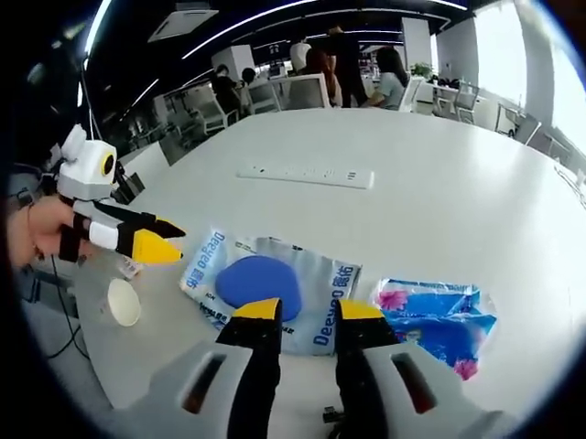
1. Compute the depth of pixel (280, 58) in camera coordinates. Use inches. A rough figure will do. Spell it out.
One hundred three inches.
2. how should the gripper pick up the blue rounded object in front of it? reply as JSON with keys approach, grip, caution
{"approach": "come in from above with the jaws open on either side of it", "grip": "close gently on opposite edges", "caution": "avoid pinching the wrapper underneath along with it"}
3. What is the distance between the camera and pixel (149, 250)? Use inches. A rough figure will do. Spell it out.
Five inches.
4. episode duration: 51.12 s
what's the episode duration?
The episode duration is 51.12 s.
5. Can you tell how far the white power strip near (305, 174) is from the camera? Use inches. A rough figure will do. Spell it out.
Fifteen inches.
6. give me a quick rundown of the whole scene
A yellow-tipped gripper is over a white table in an office, with a second yellow-tipped gripper held by a hand at the left. On the table are a blue object on a printed wrapper, a blue packet with pink flowers, a power strip and a small cup. People and office chairs are in the background.
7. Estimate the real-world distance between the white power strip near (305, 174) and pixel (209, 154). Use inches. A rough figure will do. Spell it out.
Seventeen inches.
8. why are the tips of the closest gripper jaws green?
They're not green, the tips are yellow.
